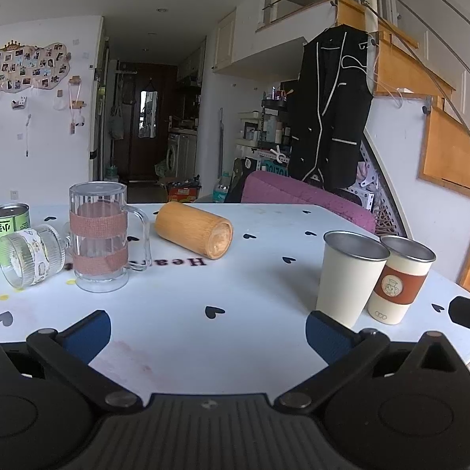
Which one, the cylindrical wooden cup at <203, 232> or the green tin can at <7, 218>, is not the leftmost of the two? the cylindrical wooden cup
From the camera's view, the green tin can at <7, 218> is on which side of the cylindrical wooden cup at <203, 232>: left or right? left
In a camera coordinate system whose z axis points into the scene, would the green tin can at <7, 218> sit at a lower z than the photo collage at <20, 68>? yes
If a ripple spread out evenly in all directions from the camera, which object would it pass first, the photo collage at <20, 68> or the green tin can at <7, 218>? the green tin can
